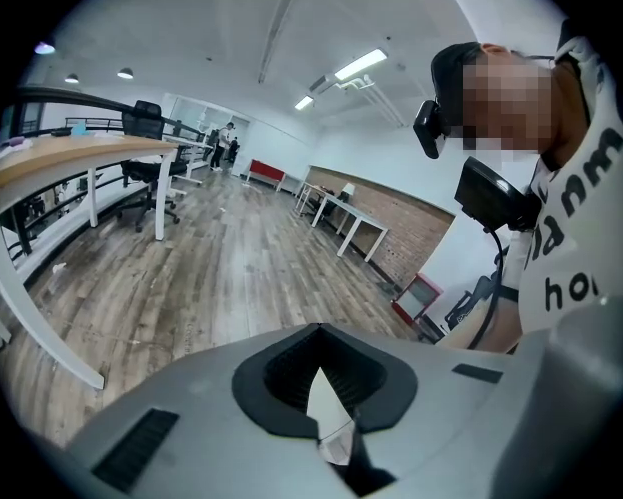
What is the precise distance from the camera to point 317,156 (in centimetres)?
511.0

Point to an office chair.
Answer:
(146,125)

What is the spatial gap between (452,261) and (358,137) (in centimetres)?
374.1

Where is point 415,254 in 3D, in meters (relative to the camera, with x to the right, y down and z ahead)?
(1.603, 0.076, 2.053)

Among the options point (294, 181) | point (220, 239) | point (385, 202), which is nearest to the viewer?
point (220, 239)

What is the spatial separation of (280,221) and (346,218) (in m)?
1.624

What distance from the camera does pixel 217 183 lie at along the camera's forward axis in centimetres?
304.1

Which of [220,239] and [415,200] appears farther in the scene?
[415,200]

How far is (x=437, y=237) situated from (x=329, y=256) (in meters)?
1.635

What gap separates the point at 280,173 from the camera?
4.894m

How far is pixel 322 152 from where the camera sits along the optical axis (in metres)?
4.879

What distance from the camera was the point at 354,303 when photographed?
57.92 inches

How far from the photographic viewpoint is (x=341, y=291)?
5.147 feet

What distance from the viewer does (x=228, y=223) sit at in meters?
1.749

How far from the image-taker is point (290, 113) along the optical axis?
14.522 ft

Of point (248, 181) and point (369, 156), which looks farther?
point (248, 181)

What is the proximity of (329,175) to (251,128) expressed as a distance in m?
3.356

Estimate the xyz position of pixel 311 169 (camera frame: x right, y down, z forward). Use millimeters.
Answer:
(-13, -3168, 5572)
